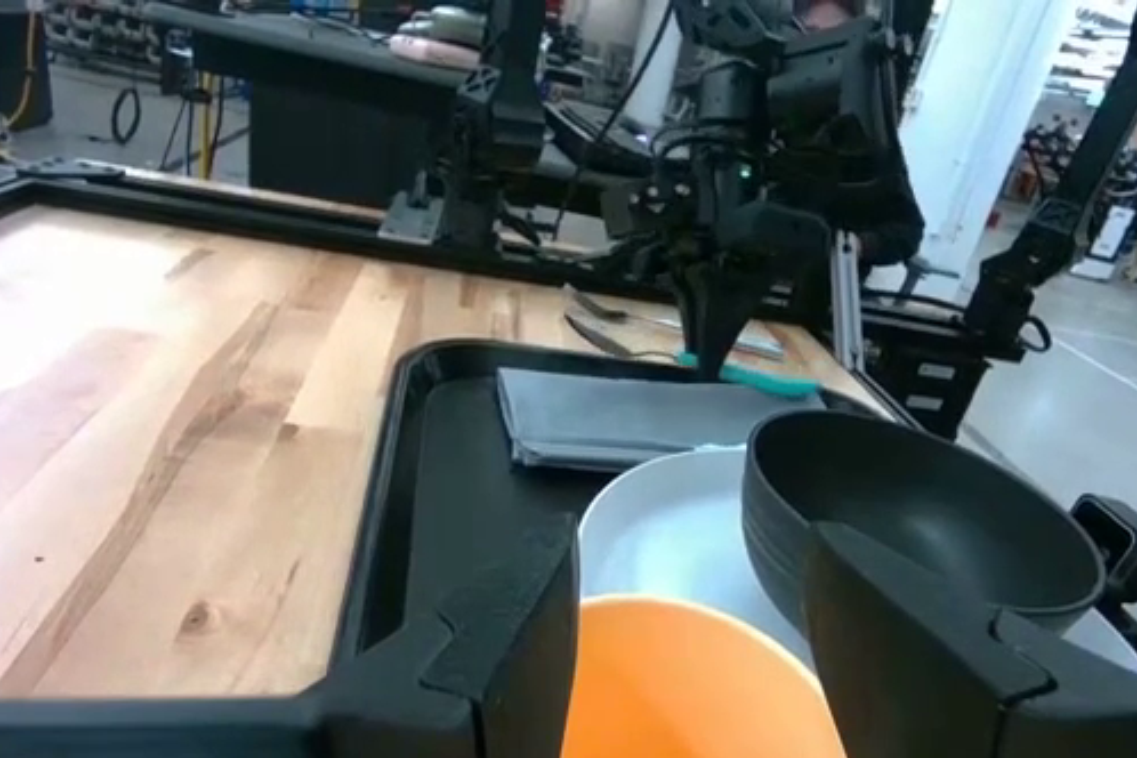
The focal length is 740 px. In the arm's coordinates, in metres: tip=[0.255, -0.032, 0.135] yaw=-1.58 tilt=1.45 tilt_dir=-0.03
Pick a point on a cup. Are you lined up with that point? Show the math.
Cup: pixel (688, 706)
Where the gripper would land, going straight down: below the picture
Error right in the picture ≈ 0.031 m
Error up in the picture ≈ 0.065 m
Picture right, in the arm's axes = (cos(yaw), sin(yaw)) = (cos(-1.58), sin(-1.58)) = (-0.009, -1.000)
Picture up, in the arm's axes = (-sin(yaw), cos(yaw)) = (1.000, -0.009)
Move = error right × picture right + error up × picture up = 0.031 × (-0.009, -1.000) + 0.065 × (1.000, -0.009) = (0.065, -0.032) m
Goal = tip + move = (0.255, -0.032) + (0.065, -0.032) = (0.320, -0.064) m
Length of the move = √(0.065² + (-0.032)²) = 0.072 m
Lined up (within 0.02 m)? 0.072 ≥ 0.02, so no
